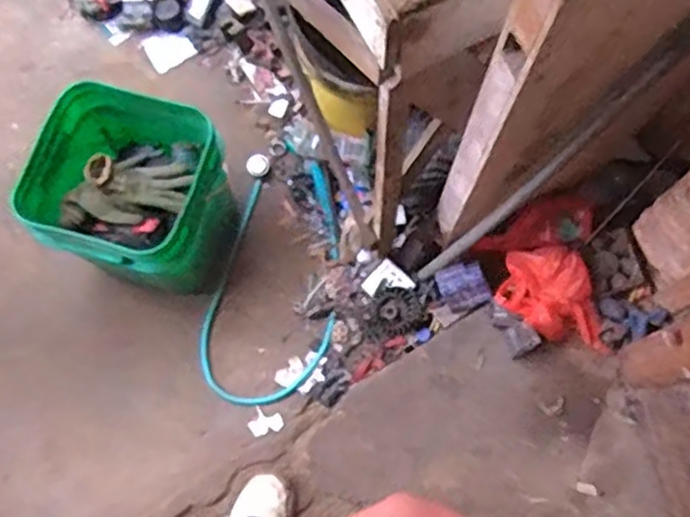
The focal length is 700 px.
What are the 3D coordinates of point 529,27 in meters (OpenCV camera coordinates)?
(0.186, -0.234, 0.695)

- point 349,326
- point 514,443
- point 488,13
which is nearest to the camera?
point 488,13

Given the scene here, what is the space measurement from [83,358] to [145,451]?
0.772ft

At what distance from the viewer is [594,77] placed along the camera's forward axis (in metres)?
0.843

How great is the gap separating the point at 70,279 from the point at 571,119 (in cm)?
108.5

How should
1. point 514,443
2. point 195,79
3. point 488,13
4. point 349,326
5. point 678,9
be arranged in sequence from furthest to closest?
point 195,79, point 349,326, point 514,443, point 488,13, point 678,9

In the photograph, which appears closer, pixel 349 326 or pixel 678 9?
pixel 678 9

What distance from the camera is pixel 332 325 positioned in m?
1.485

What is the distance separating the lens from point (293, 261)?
1541 millimetres

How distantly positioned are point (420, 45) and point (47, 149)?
2.605 feet

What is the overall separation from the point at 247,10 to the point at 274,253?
582mm

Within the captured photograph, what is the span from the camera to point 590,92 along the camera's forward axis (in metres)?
0.881

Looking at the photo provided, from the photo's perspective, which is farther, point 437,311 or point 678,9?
point 437,311

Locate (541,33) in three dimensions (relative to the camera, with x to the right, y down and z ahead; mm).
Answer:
(195, -223, 681)

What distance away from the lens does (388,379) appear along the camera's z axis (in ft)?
4.663

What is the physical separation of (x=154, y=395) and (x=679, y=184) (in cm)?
109.1

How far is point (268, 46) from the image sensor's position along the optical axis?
1.629m

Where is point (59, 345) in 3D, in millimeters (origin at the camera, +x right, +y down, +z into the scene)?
(-600, 184, 1504)

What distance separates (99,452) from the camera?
1456 millimetres

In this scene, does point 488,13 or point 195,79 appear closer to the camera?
point 488,13

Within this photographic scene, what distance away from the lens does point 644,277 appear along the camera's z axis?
4.512ft

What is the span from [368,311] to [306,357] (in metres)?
0.162

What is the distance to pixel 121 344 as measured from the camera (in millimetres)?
1484
